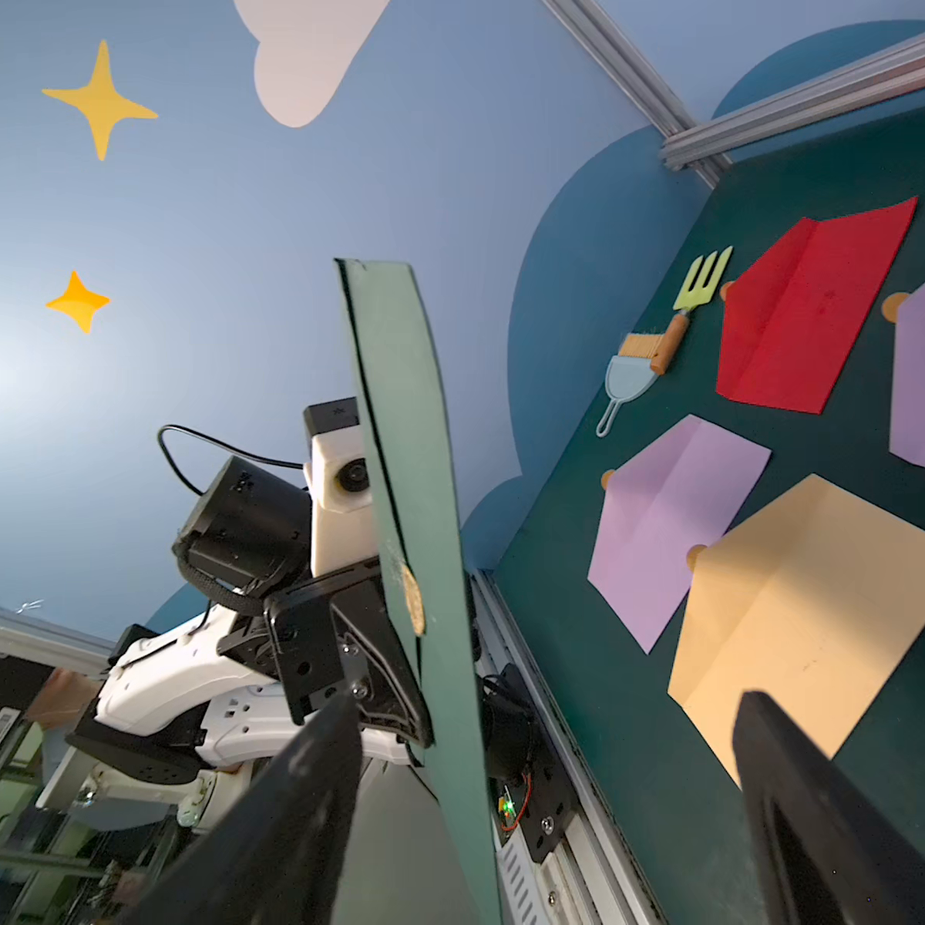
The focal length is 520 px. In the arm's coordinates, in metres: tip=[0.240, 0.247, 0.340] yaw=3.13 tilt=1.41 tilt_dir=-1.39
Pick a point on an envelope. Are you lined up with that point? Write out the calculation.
Envelope: at (824, 583)
Where the gripper would land, going straight down: right of the picture
Error right in the picture ≈ -0.040 m
Error up in the picture ≈ 0.199 m
Picture right, in the arm's axes = (cos(yaw), sin(yaw)) = (cos(3.13), sin(3.13)) = (-1.000, 0.012)
Picture up, in the arm's axes = (-sin(yaw), cos(yaw)) = (-0.012, -1.000)
Move = error right × picture right + error up × picture up = -0.040 × (-1.000, 0.012) + 0.199 × (-0.012, -1.000) = (0.038, -0.199) m
Goal = tip + move = (0.240, 0.247) + (0.038, -0.199) = (0.278, 0.048) m
Length of the move = √(0.038² + (-0.199)²) = 0.203 m
Lined up (within 0.02 m)? 0.203 ≥ 0.02, so no
